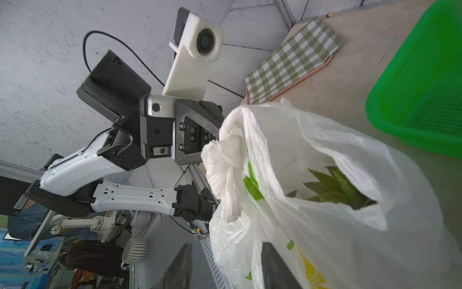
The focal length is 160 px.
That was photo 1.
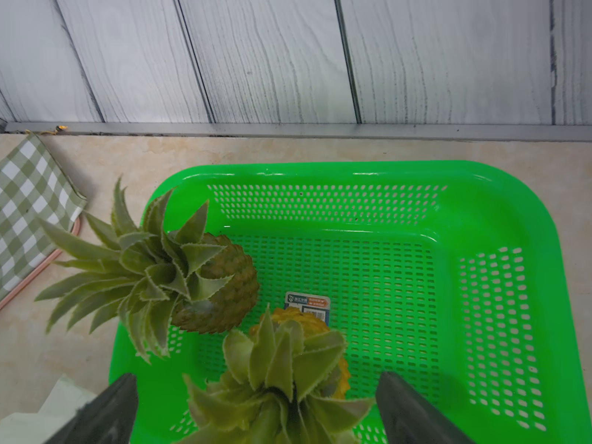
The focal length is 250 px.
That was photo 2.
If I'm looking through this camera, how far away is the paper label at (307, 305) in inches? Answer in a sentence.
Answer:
Its depth is about 11.9 inches.
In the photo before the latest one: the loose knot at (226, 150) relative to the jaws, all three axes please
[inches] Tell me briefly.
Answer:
Estimate: 0.1 inches left, 1.6 inches up and 1.4 inches forward.
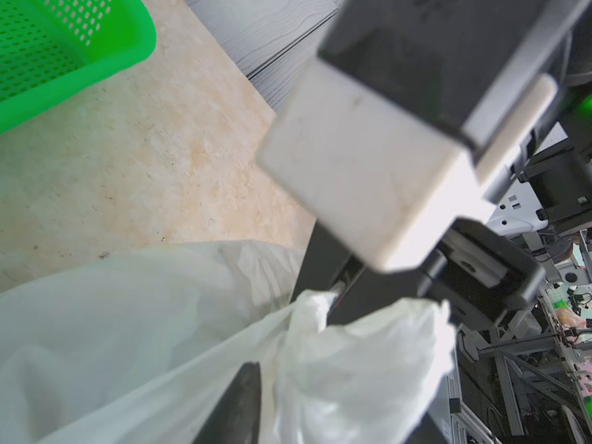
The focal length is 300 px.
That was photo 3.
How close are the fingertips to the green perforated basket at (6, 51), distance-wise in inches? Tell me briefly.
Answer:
Looks like 16.4 inches.
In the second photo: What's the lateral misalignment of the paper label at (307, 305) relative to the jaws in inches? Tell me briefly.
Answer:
Around 2.2 inches right.
